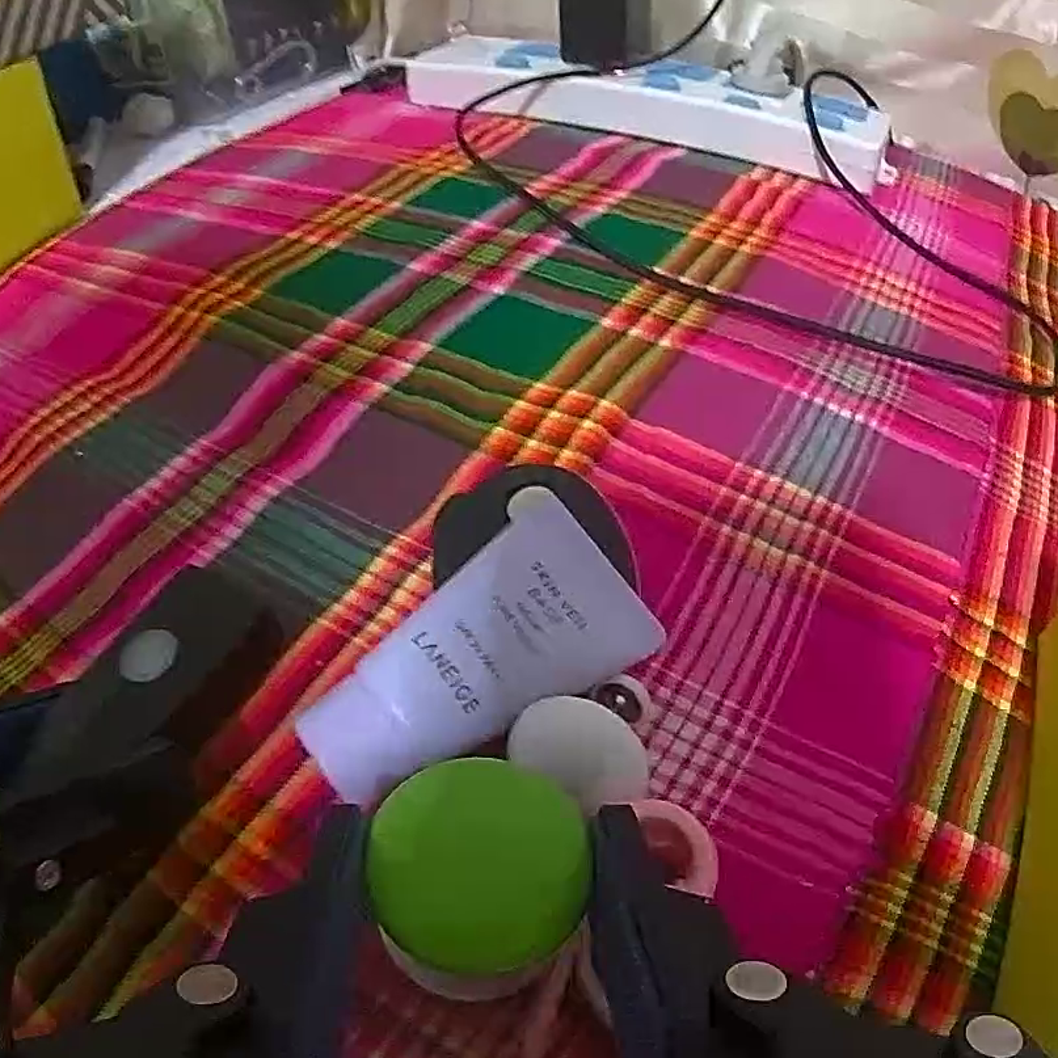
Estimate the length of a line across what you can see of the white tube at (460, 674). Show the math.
Physical span ≈ 6.3 cm
Edge pixels: (330, 781), (604, 557)
Apparent span = sqrt((604 - 330)^2 + (781 - 557)^2) = 354 px
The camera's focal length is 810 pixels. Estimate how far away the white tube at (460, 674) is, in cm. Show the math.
Distance = focal length * physical span / apparent span = 810 * 6.3 / 354 = 14.4 cm
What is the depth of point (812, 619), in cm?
17.2
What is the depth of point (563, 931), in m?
0.11
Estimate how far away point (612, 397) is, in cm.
21.6
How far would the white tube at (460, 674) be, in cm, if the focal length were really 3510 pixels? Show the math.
Distance = focal length * physical span / apparent span = 3510 * 6.3 / 354 = 62.5 cm
